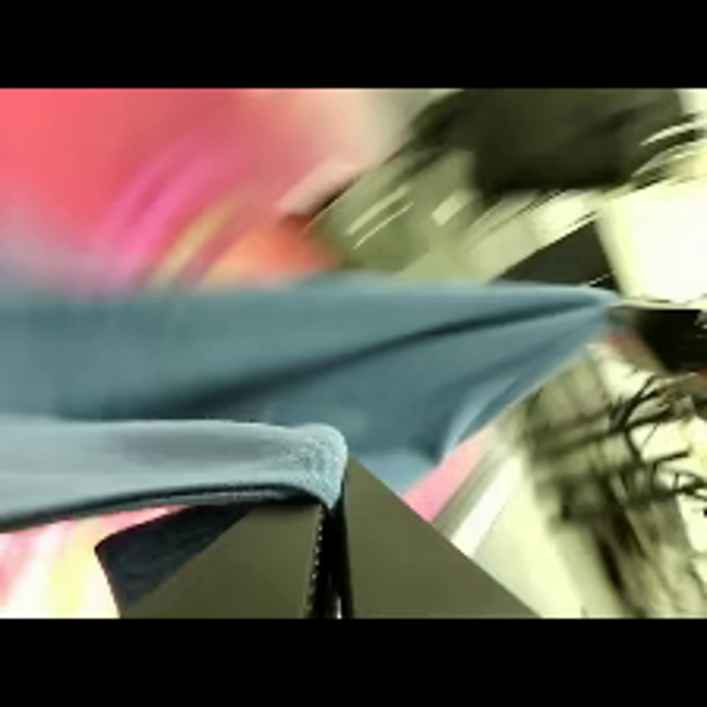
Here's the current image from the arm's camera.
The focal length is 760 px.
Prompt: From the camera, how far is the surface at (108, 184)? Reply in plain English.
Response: The camera is separated from the surface at (108, 184) by 71.2 centimeters.

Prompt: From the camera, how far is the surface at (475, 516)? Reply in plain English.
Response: The camera is separated from the surface at (475, 516) by 110.1 centimeters.

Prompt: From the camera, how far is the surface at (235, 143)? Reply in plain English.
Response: The camera is separated from the surface at (235, 143) by 85.9 centimeters.

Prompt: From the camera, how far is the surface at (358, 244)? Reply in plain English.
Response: The camera is separated from the surface at (358, 244) by 99.1 centimeters.

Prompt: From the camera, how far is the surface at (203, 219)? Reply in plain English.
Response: The camera is separated from the surface at (203, 219) by 79.9 centimeters.

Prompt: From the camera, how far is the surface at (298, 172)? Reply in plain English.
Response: The camera is separated from the surface at (298, 172) by 96.2 centimeters.

